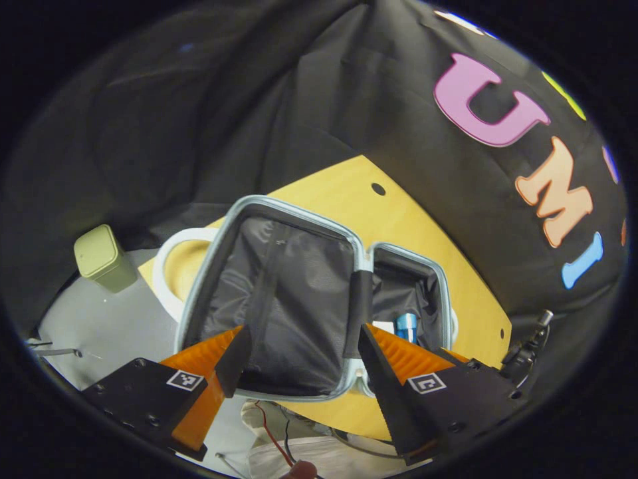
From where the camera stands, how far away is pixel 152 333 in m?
0.592

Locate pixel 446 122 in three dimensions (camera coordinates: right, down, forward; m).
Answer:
(0.360, -0.374, 0.429)

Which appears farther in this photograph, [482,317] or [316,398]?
[482,317]

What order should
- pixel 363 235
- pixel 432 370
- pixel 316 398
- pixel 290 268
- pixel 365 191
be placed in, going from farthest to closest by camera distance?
pixel 365 191 → pixel 363 235 → pixel 290 268 → pixel 316 398 → pixel 432 370

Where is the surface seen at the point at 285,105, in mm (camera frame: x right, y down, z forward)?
(-115, -556, 625)

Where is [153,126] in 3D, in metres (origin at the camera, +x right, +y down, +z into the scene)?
(-0.409, -0.329, 0.333)

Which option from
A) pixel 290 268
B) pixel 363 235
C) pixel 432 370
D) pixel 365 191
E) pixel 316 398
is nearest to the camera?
pixel 432 370

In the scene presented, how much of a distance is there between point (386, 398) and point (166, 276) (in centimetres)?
30.3

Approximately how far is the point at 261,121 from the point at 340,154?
32.4 cm

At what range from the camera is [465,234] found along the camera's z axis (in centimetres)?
59.0

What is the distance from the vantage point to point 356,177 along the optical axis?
60.2cm

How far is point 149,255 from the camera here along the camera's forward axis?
73.3cm

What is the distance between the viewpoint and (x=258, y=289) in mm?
254

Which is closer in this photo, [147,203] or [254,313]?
[254,313]

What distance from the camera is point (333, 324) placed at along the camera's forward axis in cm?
26.7

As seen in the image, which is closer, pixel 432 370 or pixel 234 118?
pixel 432 370

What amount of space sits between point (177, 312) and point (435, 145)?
2.379ft

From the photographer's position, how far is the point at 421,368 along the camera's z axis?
7.7cm

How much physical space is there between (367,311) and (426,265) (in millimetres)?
230

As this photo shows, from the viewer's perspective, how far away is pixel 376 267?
0.407 meters

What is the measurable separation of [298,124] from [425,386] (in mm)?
857

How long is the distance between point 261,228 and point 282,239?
38 millimetres

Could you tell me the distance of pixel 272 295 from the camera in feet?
0.845
